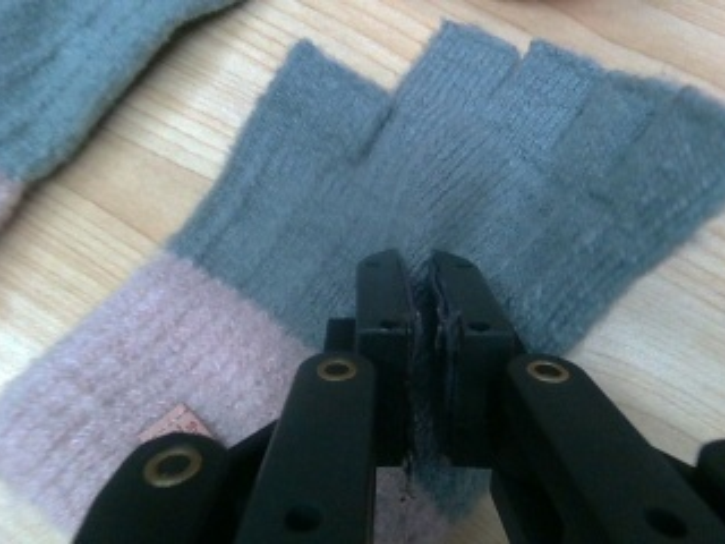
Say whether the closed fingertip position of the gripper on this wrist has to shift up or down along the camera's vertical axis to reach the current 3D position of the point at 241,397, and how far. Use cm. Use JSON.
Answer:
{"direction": "down", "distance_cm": 2.2}

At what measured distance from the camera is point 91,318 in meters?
0.119

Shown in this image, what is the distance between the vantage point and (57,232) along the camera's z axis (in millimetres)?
125

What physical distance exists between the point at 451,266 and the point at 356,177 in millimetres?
34

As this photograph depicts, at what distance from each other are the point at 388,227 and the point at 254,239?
3.0 centimetres

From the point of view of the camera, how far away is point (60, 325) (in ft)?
0.388

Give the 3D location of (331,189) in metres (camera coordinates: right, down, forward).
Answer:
(-0.007, -0.019, 0.114)

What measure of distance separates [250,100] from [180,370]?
0.250ft

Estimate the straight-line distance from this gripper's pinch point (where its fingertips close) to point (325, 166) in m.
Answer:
0.036

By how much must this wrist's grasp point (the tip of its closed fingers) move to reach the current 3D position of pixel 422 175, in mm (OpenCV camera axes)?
(5, -29, 3)

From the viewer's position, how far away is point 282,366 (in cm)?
10.8

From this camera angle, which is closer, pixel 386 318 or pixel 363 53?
pixel 386 318

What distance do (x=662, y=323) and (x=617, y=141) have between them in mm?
46

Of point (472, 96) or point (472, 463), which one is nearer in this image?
point (472, 463)

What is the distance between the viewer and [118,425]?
0.111m

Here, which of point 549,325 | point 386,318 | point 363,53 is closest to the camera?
point 386,318

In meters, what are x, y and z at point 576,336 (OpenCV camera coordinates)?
(0.044, 0.013, 0.100)

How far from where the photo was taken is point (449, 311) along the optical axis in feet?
0.275

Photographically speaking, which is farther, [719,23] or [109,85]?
[719,23]

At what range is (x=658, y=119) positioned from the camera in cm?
11.2

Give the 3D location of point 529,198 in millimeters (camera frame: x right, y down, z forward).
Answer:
(38, -17, 111)

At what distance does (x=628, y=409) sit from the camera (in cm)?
11.5

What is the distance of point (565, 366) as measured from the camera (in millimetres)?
71

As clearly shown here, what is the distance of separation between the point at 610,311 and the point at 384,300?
0.058 meters

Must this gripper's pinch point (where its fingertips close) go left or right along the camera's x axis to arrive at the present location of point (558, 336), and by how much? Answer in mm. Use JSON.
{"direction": "right", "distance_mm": 30}

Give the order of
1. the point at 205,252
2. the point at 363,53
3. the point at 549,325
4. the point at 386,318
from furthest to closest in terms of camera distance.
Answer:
the point at 363,53
the point at 205,252
the point at 549,325
the point at 386,318

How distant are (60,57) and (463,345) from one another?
0.128 metres
